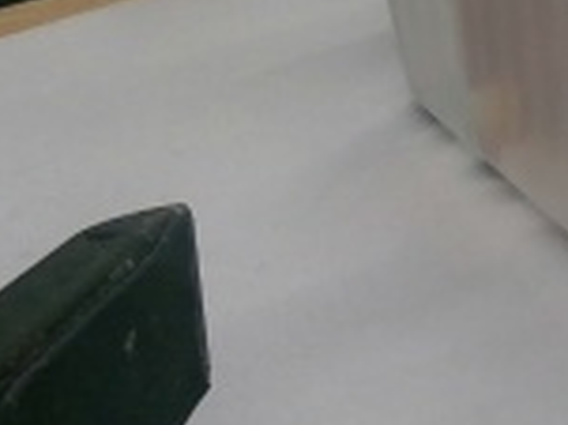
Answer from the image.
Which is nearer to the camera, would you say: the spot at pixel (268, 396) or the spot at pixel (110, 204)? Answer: spot at pixel (268, 396)
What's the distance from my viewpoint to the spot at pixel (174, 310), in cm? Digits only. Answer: 8.8
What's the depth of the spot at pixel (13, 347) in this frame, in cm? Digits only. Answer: 6.8
